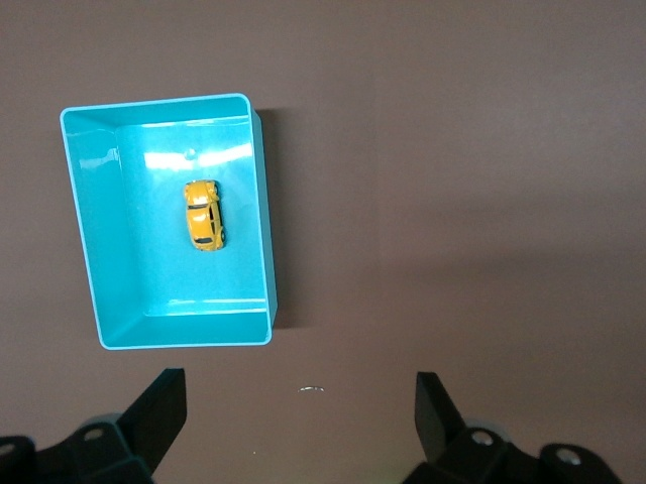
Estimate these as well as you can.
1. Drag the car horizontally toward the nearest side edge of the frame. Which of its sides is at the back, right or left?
right
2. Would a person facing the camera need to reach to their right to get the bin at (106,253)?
yes
